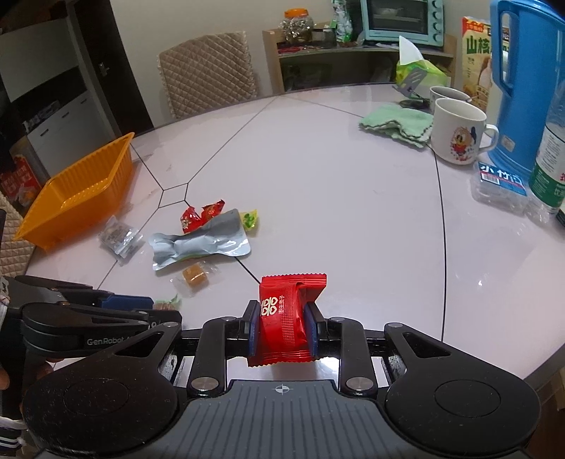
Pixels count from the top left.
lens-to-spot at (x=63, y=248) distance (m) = 0.36
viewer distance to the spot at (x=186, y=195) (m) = 0.37
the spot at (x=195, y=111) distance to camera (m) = 1.12
